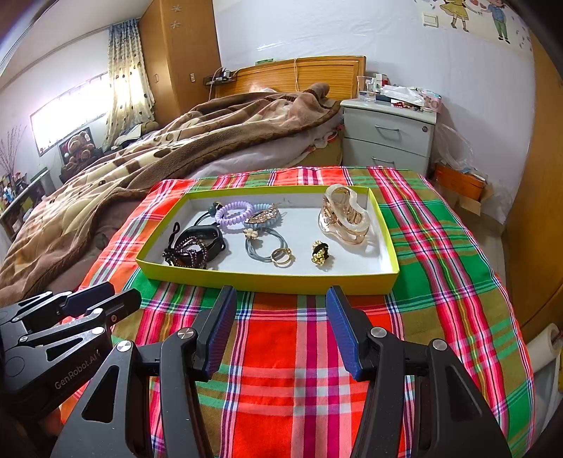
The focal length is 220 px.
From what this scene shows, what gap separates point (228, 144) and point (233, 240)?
1.466ft

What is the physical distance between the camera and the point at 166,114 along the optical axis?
174.9 cm

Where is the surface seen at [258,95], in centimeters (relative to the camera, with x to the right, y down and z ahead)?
(-14.1, -91.1, 118.2)

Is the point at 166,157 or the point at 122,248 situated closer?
the point at 122,248

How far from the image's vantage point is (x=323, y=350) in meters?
0.157

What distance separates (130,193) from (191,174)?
0.177 m

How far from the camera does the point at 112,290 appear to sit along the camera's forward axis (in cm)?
15.1

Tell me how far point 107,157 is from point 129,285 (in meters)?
1.450

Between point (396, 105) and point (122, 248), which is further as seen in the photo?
point (396, 105)

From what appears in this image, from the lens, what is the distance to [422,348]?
0.066 metres

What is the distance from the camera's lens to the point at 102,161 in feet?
3.435

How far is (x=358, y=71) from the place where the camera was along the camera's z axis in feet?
2.921

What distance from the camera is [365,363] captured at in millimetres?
65

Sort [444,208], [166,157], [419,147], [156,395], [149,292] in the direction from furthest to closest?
[419,147] → [166,157] → [444,208] → [149,292] → [156,395]

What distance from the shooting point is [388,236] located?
0.654 feet

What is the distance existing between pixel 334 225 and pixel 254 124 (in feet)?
1.920

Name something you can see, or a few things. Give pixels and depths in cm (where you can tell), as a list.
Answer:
- purple coil tie (233, 214)
- black band (191, 248)
- yellow-rimmed tray (267, 279): 18.6 cm
- grey nightstand (388, 139): 72.2 cm
- small gold-and-black clip (319, 253): 21.5 cm
- plaid cloth (439, 254): 20.9 cm

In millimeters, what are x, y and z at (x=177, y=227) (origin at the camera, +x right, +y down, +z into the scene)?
(-149, -13, 291)
